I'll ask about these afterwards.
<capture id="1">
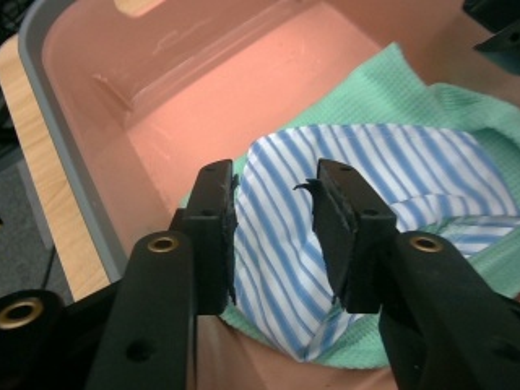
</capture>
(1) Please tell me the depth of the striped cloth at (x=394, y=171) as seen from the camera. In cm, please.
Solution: approximately 17.3 centimetres
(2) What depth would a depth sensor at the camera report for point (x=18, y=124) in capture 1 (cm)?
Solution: approximately 27.9 centimetres
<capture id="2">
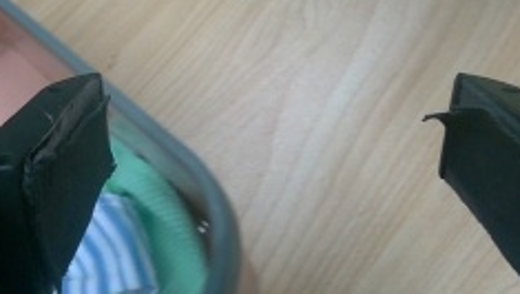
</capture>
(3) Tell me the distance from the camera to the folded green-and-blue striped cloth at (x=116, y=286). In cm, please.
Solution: approximately 19.0 centimetres
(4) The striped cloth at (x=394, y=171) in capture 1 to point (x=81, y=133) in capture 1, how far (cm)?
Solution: approximately 15.2 centimetres
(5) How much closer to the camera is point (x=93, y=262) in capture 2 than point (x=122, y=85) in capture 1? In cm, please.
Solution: 4.7 centimetres
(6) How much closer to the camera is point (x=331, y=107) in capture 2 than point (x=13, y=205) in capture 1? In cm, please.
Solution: 80.8 centimetres
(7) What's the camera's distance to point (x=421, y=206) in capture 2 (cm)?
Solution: approximately 21.3 centimetres
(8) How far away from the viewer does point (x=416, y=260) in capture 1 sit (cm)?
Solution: approximately 7.1 centimetres
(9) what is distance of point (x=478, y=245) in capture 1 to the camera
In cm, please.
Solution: approximately 16.0 centimetres
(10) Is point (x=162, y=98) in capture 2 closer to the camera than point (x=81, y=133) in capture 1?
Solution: no
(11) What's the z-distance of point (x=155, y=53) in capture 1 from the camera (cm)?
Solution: approximately 24.2 centimetres
